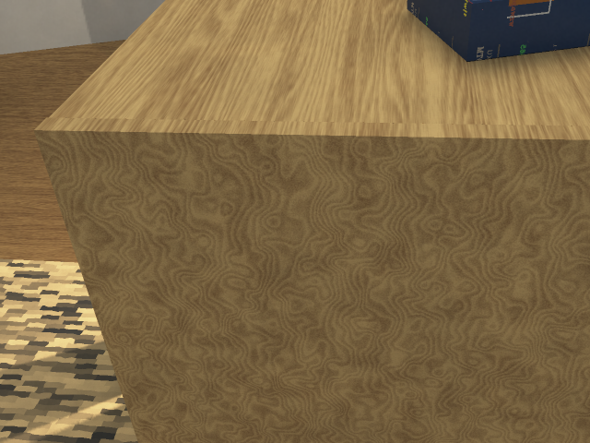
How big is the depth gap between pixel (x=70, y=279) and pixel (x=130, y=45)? 61.7 cm
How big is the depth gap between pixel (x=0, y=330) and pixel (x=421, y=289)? 59.2 cm
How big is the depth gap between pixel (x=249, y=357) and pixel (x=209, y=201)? 5.3 cm
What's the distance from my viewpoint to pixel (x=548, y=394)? 30.4 cm
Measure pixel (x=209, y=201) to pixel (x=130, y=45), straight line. 11.6 cm
